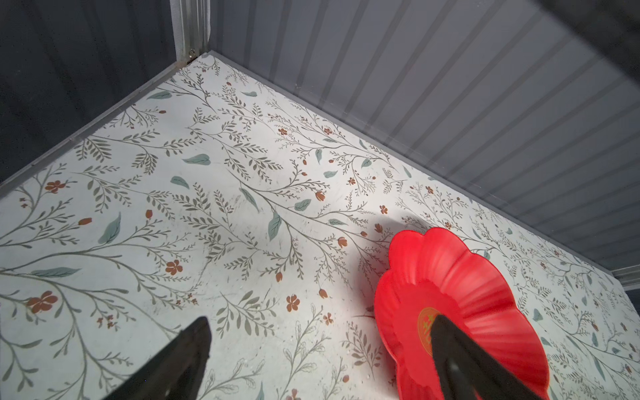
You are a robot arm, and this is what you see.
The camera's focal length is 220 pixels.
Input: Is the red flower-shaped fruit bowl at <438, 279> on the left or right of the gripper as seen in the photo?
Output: Right
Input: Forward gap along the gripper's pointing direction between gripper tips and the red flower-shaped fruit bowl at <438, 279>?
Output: 7.6 in
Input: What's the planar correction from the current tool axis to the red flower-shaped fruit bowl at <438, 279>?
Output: Right: 7.2 in / down: 6.6 in
